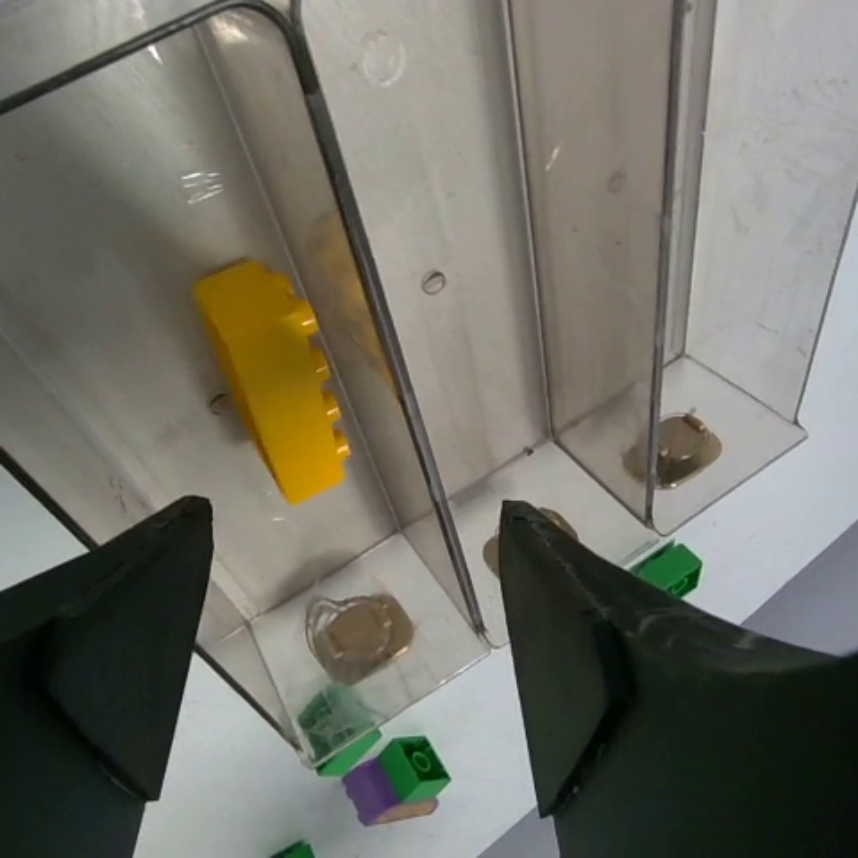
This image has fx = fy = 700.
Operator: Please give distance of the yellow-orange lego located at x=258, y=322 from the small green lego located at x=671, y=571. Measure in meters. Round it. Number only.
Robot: 0.36
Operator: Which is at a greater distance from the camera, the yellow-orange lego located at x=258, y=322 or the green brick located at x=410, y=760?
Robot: green brick
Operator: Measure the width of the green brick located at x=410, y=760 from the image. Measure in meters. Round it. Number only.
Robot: 0.03
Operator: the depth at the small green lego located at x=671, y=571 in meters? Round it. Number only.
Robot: 0.44
